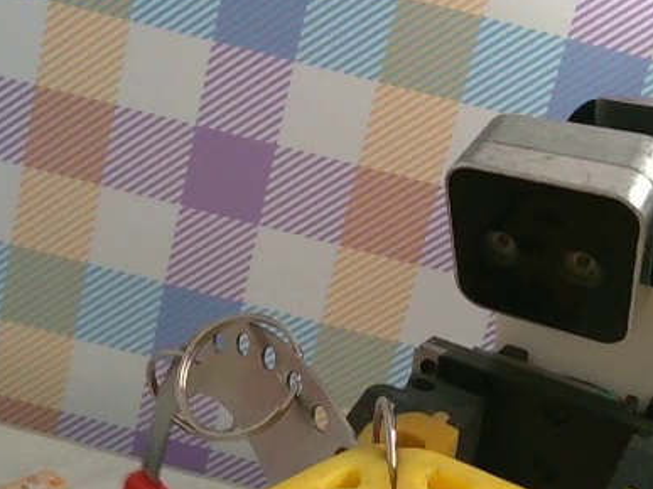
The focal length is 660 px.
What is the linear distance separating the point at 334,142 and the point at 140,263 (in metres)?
0.252

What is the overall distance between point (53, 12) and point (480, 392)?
692 millimetres

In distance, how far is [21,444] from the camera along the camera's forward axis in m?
0.677

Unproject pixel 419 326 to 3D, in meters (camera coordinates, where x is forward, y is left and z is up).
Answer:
(0.714, -0.102, -0.088)

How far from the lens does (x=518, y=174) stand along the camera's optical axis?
0.130 meters

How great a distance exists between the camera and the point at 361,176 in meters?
0.698

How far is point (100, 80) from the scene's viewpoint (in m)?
0.718

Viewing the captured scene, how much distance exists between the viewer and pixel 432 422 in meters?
0.153

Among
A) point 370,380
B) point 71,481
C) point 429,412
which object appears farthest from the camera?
point 370,380

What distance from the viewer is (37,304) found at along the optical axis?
77.0 centimetres

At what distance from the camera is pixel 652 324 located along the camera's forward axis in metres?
0.153

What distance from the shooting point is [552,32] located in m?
0.647

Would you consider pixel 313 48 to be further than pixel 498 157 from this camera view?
Yes

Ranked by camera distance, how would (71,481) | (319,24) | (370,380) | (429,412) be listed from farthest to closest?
(370,380) > (319,24) > (71,481) > (429,412)

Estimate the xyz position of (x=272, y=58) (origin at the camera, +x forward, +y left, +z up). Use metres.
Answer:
(0.690, 0.054, 0.193)

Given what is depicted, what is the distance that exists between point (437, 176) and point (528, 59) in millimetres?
150

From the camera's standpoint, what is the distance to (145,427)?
2.541 feet

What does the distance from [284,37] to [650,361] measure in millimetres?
591

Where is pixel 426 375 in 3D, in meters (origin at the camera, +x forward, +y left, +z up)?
(0.180, -0.027, -0.036)

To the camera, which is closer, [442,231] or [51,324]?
[442,231]

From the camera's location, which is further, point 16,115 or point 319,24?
point 16,115

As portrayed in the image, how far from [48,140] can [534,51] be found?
0.521m

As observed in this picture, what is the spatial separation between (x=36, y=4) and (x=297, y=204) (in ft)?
1.122
